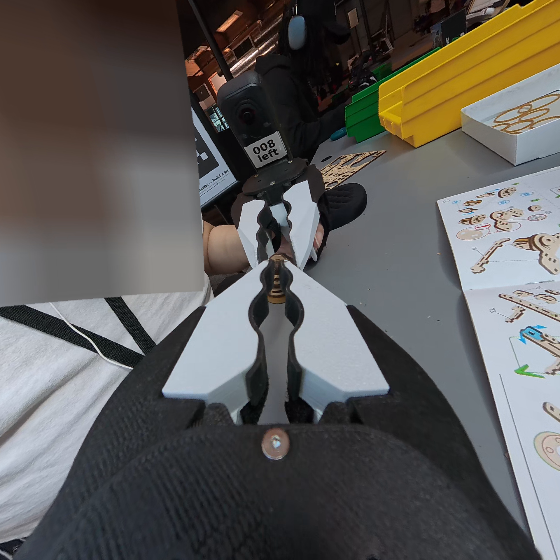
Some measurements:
- lens-to-pixel x=267, y=388 distance: 7.9 inches
- direct distance pixel x=368, y=31–pixel x=435, y=401: 116.5 inches
- distance between pixel x=267, y=388 and pixel x=135, y=331: 6.2 inches
- estimated 3D distance, pixel x=521, y=284 to pixel x=305, y=25: 52.8 inches
- pixel x=521, y=284 depth estimate: 6.4 inches
